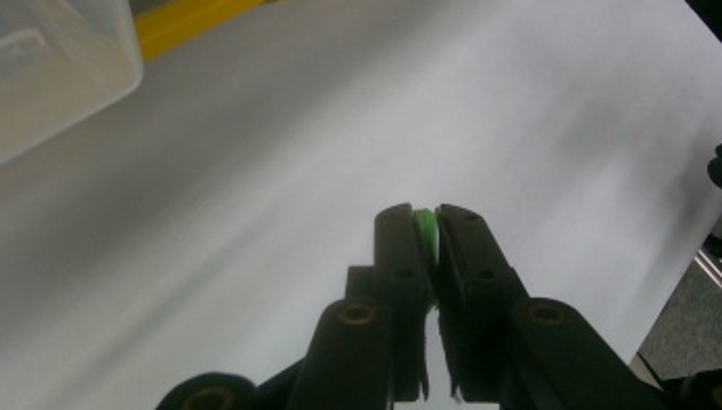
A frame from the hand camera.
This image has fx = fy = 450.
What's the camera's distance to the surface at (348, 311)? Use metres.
approx. 0.073 metres
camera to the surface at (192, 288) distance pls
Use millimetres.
approx. 204 millimetres
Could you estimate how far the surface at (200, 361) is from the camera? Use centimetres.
approx. 19.7 centimetres
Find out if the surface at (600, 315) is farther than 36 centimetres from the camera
no
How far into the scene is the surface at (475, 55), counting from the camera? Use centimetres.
approx. 28.8 centimetres
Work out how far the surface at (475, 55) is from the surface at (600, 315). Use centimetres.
approx. 17.8 centimetres
